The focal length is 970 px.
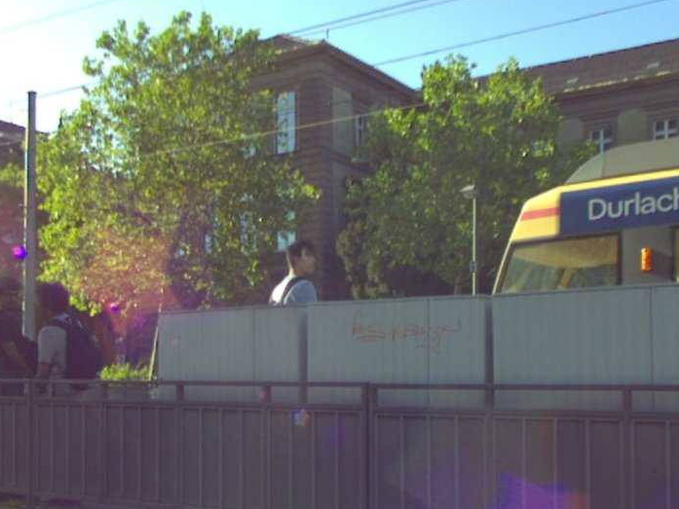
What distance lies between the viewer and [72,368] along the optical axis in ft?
22.9

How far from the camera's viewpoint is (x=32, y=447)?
6903mm

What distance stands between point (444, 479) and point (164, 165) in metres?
29.6

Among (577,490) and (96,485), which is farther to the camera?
(96,485)

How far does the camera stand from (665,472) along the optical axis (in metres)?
4.82

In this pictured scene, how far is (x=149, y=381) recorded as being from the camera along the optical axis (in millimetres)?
6391

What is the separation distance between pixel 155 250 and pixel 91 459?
32846 mm

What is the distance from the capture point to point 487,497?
204 inches

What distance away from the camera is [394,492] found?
5496 mm

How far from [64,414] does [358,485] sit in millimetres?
2428

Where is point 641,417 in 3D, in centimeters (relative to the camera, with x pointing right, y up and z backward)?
(143, -76, -484)

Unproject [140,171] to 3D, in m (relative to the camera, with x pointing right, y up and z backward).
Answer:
(-7.28, 2.95, -35.24)

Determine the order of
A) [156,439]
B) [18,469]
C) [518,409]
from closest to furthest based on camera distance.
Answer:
[518,409]
[156,439]
[18,469]

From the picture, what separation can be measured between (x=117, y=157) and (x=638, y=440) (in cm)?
3357

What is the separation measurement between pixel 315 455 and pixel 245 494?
566 millimetres

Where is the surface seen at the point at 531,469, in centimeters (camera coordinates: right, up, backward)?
(98, -109, -513)

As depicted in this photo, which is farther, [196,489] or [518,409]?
[196,489]

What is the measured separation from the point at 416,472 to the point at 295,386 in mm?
975

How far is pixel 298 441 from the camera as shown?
5820 millimetres

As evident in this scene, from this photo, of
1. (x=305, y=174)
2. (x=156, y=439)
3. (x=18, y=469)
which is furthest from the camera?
(x=305, y=174)

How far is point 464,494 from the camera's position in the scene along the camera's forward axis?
530cm

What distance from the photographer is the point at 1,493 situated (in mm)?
7061
